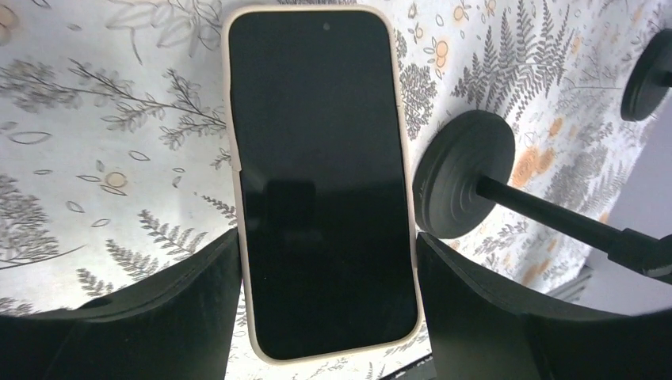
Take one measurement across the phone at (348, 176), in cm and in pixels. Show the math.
True size ~ 7.3 cm
Endpoints: (235, 188), (409, 171)
Size in the image = sqrt((409 - 235)**2 + (188 - 171)**2) = 175 px
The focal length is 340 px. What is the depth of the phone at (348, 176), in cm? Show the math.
Distance = focal length * true size / size in the image = 340 * 7.3 / 175 = 14.2 cm
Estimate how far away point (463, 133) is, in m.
0.252
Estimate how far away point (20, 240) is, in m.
0.138
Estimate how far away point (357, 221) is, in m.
0.142
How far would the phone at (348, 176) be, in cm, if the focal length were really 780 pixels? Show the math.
Distance = focal length * true size / size in the image = 780 * 7.3 / 175 = 32.5 cm
